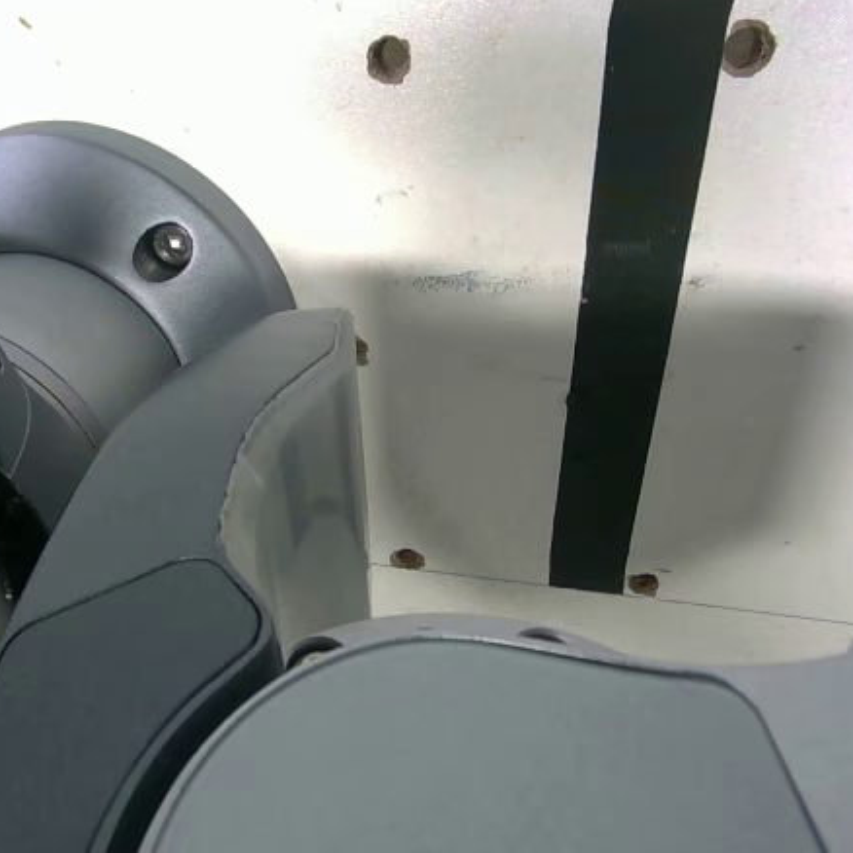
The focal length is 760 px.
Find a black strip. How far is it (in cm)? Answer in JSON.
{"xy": [667, 34], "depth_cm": 13.5}
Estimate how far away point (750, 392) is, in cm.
16.9
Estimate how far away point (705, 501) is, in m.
0.188
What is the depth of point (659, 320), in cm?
16.5
